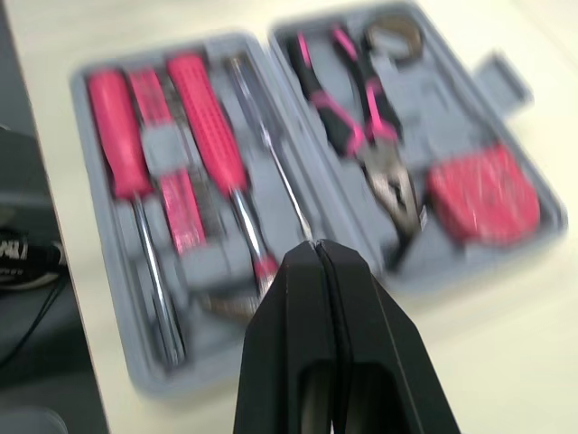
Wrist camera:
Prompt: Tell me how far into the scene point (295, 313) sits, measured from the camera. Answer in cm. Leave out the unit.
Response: 6.4

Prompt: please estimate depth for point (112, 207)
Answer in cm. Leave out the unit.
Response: 18.2

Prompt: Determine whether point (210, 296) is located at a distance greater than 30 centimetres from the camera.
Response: No.

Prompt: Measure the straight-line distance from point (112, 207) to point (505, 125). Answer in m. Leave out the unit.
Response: 0.235

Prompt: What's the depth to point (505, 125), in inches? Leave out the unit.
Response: 8.5

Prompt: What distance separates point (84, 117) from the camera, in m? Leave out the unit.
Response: 0.203

